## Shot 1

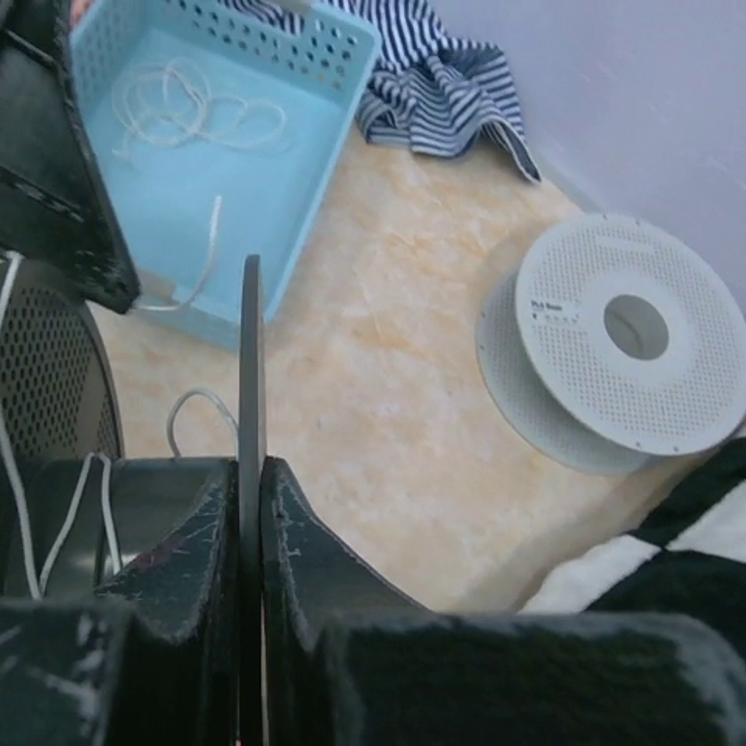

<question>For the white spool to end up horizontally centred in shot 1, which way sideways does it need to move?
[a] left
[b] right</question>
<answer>a</answer>
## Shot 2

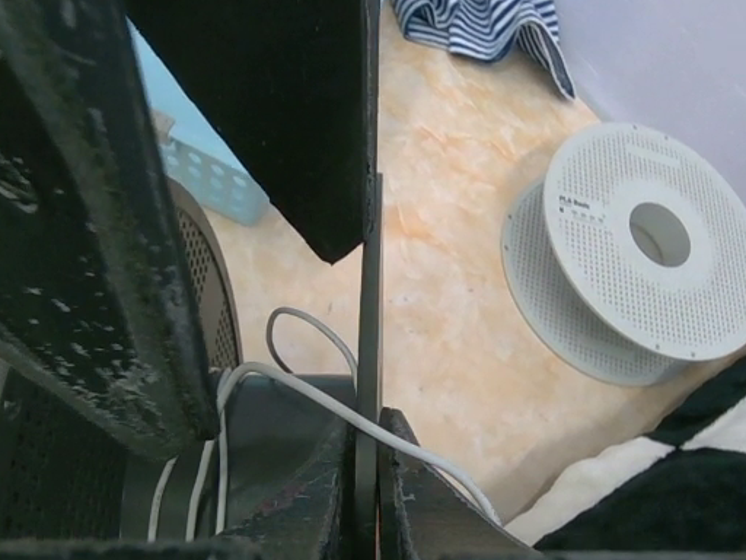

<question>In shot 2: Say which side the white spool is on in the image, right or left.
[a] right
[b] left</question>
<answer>a</answer>
